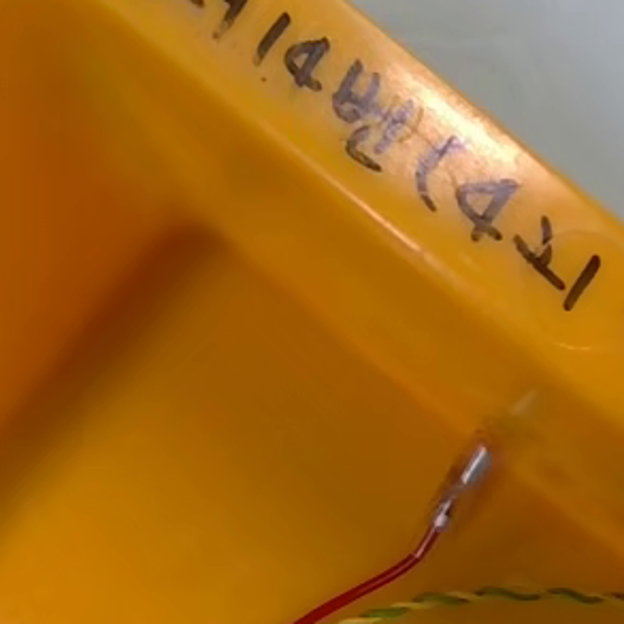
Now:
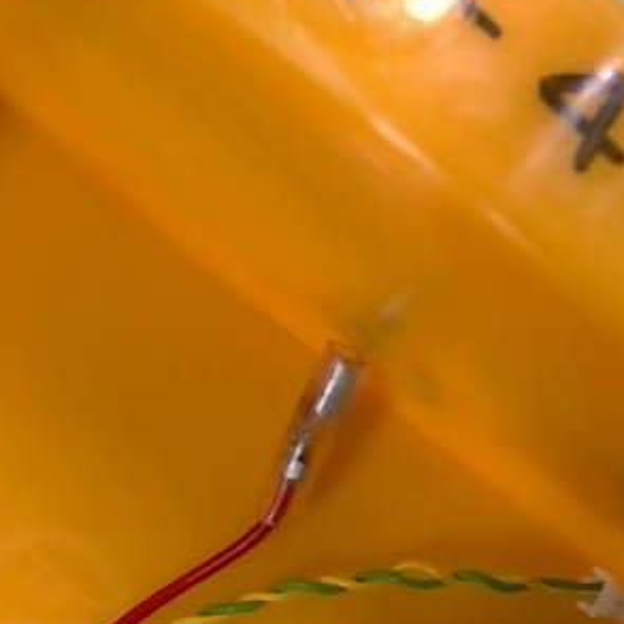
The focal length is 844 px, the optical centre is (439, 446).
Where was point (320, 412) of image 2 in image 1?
[465, 481]
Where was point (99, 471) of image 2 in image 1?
[291, 516]
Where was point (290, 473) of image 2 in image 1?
[438, 523]
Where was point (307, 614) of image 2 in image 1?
[445, 621]
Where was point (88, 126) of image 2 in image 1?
[301, 273]
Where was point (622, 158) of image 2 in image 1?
out of view
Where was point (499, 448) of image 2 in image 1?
[597, 509]
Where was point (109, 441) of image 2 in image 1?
[299, 493]
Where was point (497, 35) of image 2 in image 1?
out of view
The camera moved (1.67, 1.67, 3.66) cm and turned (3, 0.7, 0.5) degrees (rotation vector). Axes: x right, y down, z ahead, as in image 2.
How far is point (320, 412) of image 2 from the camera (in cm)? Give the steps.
Same point in image 1: (465, 481)
Lens distortion: small
Without the rotation = (465, 481) rotated by (-3, -0.7, -0.5) degrees = (455, 525)
Parallax in x = 455 - 320 = 135 px
Pixels from centre = 455 - 439 = 16 px
Depth = (focal length · move right - pixels from centre · move ahead) / parallax = (844 · 1.67 - 16 · 3.66) / 135 = (1409.48 - 58.56) / 135 = 1350.92 / 135 = 10.0 cm
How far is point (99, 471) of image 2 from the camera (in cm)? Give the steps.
Same point in image 1: (291, 516)
Lens distortion: small
Without the rotation = (291, 516) rotated by (-3, -0.7, -0.5) degrees = (280, 562)
Parallax in x = 280 - 99 = 181 px
Pixels from centre = 280 - 439 = -159 px
Depth = (focal length · move right - pixels from centre · move ahead) / parallax = (844 · 1.67 - (-159) · 3.66) / 181 = (1409.48 - (-581.94)) / 181 = 1991.42 / 181 = 11.0 cm
